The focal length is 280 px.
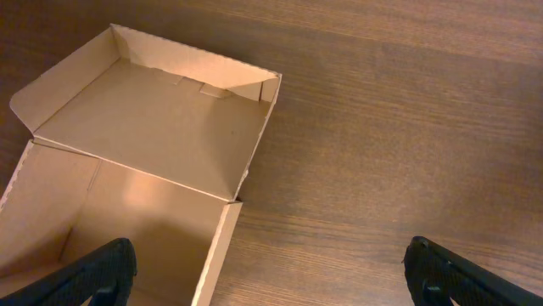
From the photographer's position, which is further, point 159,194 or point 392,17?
point 392,17

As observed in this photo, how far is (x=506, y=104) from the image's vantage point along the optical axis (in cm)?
34.3

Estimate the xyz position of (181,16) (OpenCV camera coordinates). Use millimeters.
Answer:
(-127, -190, 379)

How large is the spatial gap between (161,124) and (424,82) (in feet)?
1.054

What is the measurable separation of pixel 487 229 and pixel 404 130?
149 millimetres

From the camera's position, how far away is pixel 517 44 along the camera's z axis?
0.355 metres

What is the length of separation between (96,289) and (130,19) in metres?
0.408

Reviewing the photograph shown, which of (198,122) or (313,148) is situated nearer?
(198,122)

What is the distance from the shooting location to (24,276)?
0.273 metres

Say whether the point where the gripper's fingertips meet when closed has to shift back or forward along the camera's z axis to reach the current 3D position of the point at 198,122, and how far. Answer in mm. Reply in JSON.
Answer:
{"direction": "forward", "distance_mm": 192}

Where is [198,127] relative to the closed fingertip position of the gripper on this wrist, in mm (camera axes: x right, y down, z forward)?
(-76, -60, 188)

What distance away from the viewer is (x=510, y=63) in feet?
1.152

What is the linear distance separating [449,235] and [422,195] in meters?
0.053

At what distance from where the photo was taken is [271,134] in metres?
0.346

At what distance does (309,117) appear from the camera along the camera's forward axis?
0.348m

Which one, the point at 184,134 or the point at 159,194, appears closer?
the point at 184,134

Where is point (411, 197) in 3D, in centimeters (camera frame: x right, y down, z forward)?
(16.5, 5.2, 32.8)

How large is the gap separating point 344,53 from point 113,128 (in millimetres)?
287

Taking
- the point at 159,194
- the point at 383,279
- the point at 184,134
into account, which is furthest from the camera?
the point at 159,194

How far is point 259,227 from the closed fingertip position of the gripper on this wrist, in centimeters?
23.9

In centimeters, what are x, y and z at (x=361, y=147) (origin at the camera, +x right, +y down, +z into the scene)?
(10.9, -0.8, 34.0)

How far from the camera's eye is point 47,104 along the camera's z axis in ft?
0.821

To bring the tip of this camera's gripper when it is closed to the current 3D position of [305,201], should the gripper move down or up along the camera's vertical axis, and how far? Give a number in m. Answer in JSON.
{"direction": "down", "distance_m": 0.024}

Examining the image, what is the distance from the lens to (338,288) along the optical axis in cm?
31.4

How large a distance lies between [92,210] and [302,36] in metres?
0.348

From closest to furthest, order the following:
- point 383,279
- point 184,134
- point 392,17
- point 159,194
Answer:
point 184,134 → point 383,279 → point 159,194 → point 392,17

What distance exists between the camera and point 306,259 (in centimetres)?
32.0
